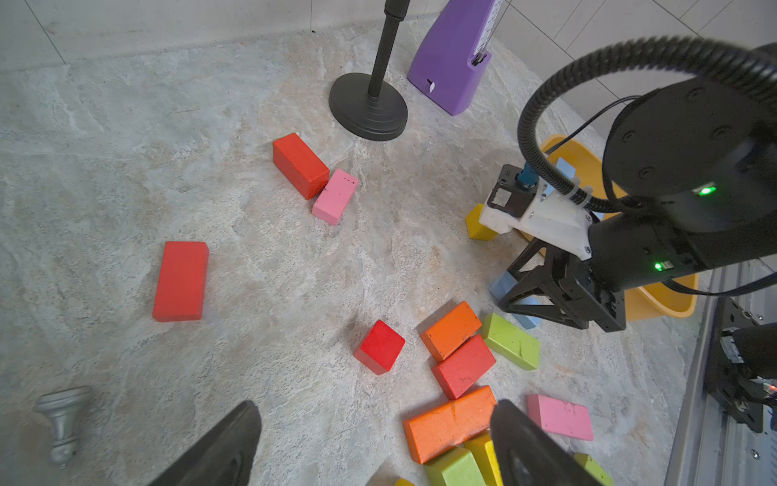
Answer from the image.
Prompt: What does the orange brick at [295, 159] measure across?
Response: 36 mm.

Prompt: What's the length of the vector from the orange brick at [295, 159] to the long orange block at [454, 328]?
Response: 219 mm.

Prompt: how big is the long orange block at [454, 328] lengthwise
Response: 58 mm.

